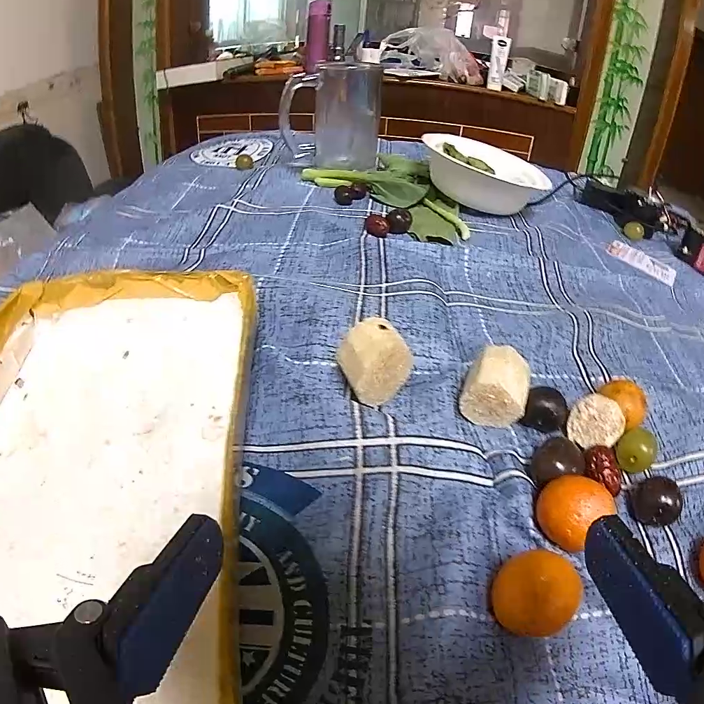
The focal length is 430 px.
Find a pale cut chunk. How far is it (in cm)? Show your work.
Position in the image: (498, 383)
Edge pixels: (488, 426), (504, 345)
Size in the image = sqrt((504 - 488)^2 + (426 - 345)^2) = 83 px
Actual size ≈ 4.4 cm
Distance from the camera = focal length * actual size / size in the image = 430 * 4.4 / 83 = 22.8 cm
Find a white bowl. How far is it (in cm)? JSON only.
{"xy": [505, 190], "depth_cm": 39.6}
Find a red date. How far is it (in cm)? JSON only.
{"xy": [602, 468], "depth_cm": 19.6}
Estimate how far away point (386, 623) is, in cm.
15.0
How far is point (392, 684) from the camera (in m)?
0.132
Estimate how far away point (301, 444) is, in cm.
20.7
